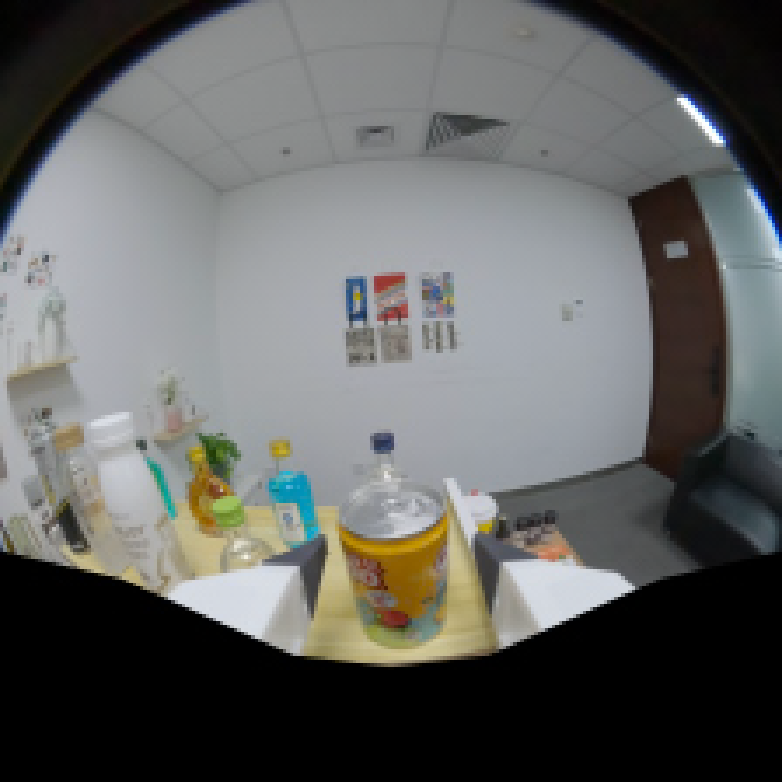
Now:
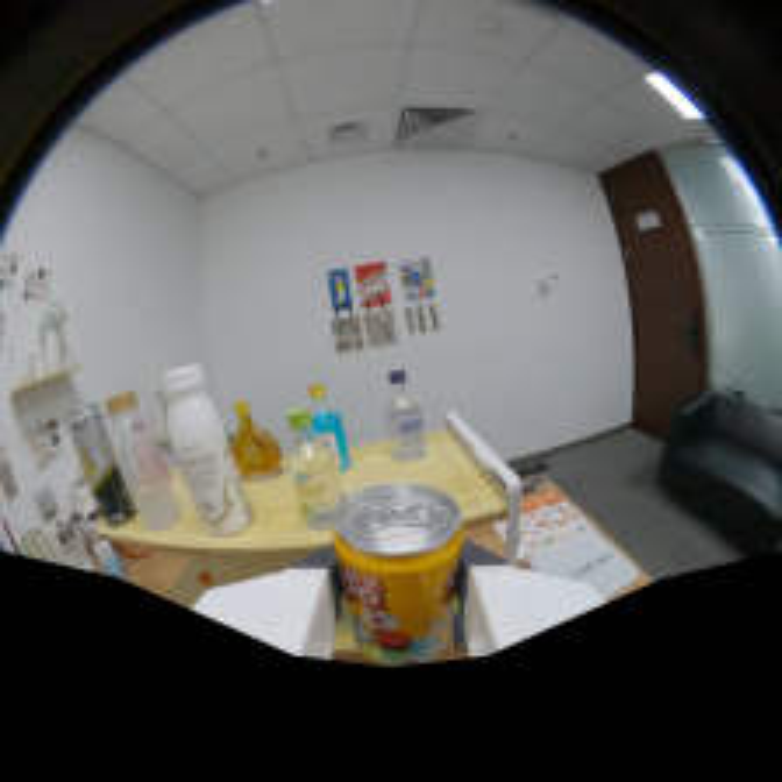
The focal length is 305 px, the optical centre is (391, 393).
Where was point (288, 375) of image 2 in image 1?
[295, 382]
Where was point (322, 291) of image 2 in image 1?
[338, 299]
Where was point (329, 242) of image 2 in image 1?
[349, 249]
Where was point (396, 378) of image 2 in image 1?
[381, 446]
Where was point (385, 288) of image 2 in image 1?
[403, 301]
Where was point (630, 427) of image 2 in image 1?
[641, 462]
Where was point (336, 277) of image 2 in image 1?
[354, 286]
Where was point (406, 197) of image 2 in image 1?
[432, 207]
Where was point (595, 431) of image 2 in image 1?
[606, 464]
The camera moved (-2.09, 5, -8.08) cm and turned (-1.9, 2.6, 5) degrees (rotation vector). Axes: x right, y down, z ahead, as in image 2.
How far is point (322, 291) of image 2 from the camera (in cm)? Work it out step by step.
In image 1: (338, 299)
Lens distortion: small
With the camera's turn undone = (338, 299) rotated by (1.9, -2.6, -5) degrees = (314, 293)
Disparity in x = 314 - 322 = -8 px, too small to triangulate
Estimated depth ≈ 189.8 cm
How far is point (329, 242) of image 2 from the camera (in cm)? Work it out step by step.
In image 1: (349, 249)
Lens distortion: too large to triangulate
Estimated depth ≈ 183.5 cm
